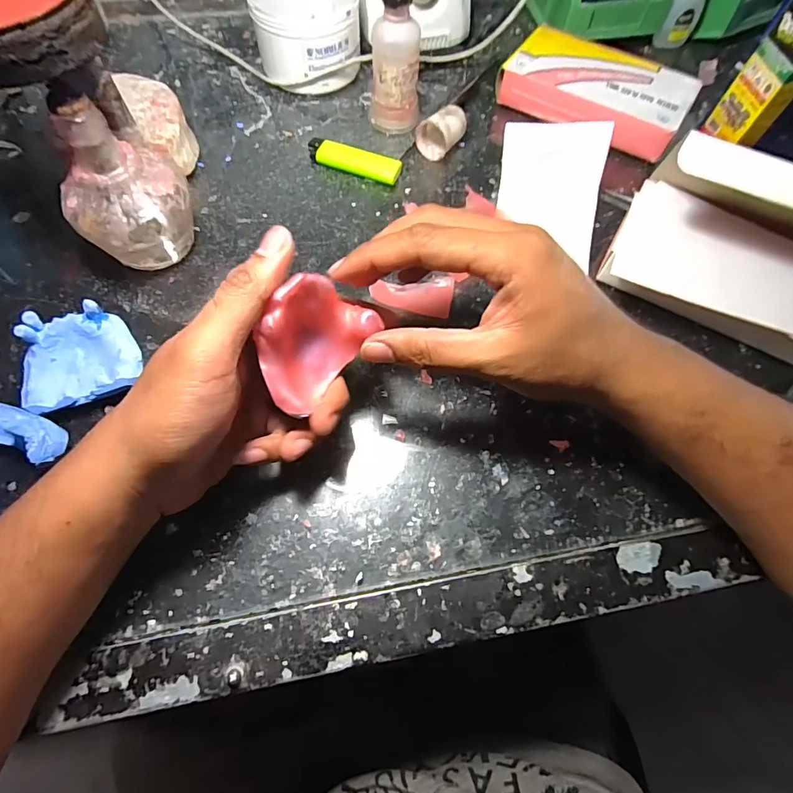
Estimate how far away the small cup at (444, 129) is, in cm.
35.9
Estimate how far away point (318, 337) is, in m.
0.188
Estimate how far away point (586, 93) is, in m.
0.366
